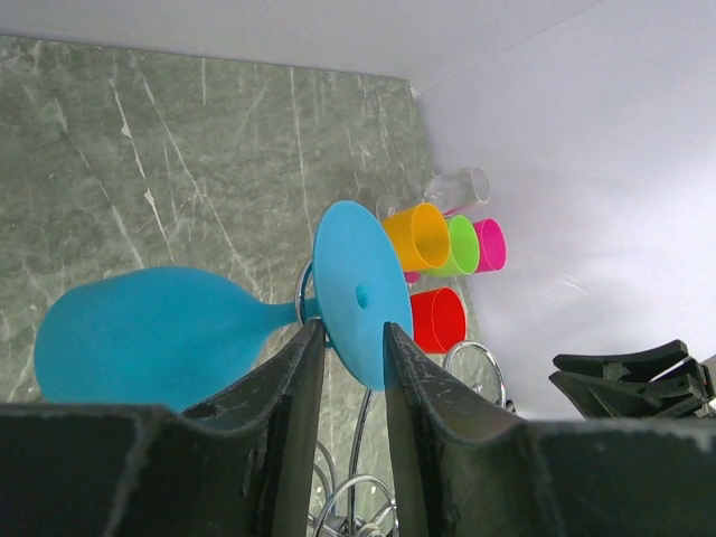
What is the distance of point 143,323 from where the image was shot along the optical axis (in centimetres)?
15.7

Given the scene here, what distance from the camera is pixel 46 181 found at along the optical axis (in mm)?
396

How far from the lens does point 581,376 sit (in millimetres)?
442

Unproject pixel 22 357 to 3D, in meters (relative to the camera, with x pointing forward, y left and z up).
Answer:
(0.364, 0.281, -0.073)

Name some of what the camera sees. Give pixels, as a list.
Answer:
- blue wine glass [145,336]

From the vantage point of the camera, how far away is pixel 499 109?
838 millimetres

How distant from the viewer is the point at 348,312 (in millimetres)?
167

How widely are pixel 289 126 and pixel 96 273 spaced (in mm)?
336

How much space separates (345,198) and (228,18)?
0.969 feet

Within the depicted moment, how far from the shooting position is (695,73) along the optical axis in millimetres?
650

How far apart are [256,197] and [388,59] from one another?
37.3 centimetres

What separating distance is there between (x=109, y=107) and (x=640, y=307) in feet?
2.829

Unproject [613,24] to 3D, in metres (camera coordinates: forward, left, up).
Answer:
(0.694, -0.412, 0.397)

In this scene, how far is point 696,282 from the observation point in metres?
0.715

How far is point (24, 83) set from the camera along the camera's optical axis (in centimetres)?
39.6

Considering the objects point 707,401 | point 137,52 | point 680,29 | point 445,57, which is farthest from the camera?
point 445,57

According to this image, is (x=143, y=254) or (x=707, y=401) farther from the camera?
(x=143, y=254)

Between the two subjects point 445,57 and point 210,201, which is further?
point 445,57
